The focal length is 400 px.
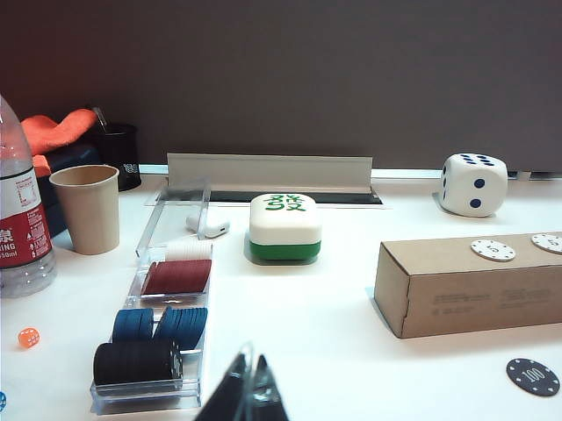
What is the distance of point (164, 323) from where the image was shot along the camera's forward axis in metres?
0.324

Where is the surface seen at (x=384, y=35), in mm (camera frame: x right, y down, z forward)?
(158, -291, 662)

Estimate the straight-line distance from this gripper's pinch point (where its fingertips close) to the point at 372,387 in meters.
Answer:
0.253

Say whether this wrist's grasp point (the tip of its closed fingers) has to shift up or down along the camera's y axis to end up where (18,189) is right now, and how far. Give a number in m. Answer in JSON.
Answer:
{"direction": "up", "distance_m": 0.058}

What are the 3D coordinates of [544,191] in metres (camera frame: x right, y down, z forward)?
(0.474, -0.037, 0.740)

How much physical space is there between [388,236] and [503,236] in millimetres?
164

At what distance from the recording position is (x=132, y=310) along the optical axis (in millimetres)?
330

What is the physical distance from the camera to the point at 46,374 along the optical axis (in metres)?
0.317

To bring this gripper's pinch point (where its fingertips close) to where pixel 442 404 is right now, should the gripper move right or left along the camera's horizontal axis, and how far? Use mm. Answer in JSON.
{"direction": "right", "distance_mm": 125}

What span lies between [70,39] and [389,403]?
696mm

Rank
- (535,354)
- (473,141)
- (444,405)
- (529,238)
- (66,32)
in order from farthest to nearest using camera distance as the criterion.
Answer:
(473,141), (66,32), (529,238), (535,354), (444,405)

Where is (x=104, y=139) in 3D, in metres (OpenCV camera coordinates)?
(-0.299, -0.118, 0.649)

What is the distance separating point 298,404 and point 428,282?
0.490 feet

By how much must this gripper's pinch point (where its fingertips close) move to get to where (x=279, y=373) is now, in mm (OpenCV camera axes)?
(2, 94, 230)

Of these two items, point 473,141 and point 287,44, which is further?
point 473,141

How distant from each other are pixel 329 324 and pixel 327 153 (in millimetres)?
428

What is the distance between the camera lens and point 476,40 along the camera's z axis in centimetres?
67.1

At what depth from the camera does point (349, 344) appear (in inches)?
14.08

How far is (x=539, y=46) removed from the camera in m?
0.677

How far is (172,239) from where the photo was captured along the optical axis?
0.520m

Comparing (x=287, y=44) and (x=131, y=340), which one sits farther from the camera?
(x=287, y=44)

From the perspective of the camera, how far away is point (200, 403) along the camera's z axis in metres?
0.294

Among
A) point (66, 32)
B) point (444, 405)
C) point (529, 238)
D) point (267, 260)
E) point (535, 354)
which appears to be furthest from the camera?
point (66, 32)

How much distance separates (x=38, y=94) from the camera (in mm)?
684

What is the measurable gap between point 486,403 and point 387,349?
0.083 metres

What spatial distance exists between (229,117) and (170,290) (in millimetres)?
405

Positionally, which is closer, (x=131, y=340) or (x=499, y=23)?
(x=131, y=340)
